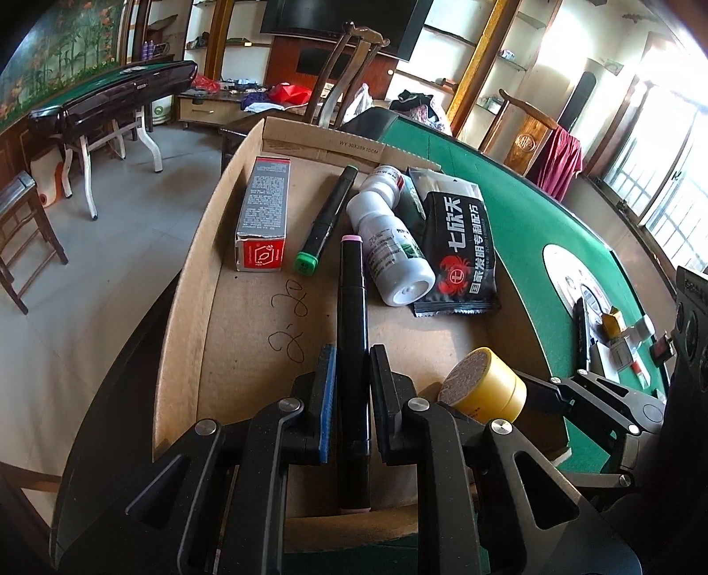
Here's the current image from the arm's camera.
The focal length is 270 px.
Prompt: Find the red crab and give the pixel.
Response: <455, 276>

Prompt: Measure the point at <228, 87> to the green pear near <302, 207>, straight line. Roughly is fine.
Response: Not visible.

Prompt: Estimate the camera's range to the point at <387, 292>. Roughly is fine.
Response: 152 mm.

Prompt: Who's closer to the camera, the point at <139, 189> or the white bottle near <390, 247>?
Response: The white bottle near <390, 247>.

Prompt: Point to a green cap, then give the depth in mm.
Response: <325, 220>, 174 mm

